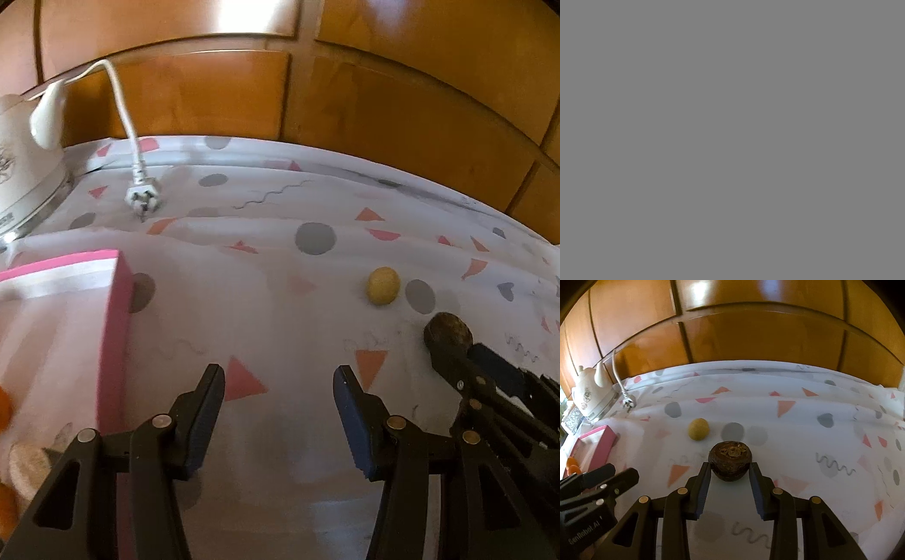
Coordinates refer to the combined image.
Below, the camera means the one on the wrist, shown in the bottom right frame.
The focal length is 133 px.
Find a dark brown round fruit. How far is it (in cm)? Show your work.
Location: (730, 462)
Opposite edges: (707, 461), (752, 461)
Apparent size = 752 - 707 = 45 px
Real size ≈ 4.2 cm
Depth = focal length · real size / apparent size = 133 · 4.2 / 45 = 12.4 cm
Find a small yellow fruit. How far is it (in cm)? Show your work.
Location: (698, 429)
Opposite edges: (688, 429), (710, 429)
Apparent size = 710 - 688 = 22 px
Real size ≈ 2.8 cm
Depth = focal length · real size / apparent size = 133 · 2.8 / 22 = 16.9 cm
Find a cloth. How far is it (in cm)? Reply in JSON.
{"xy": [819, 452], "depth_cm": 13.4}
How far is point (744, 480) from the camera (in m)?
0.13
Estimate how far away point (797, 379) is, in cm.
23.1
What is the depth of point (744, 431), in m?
0.17
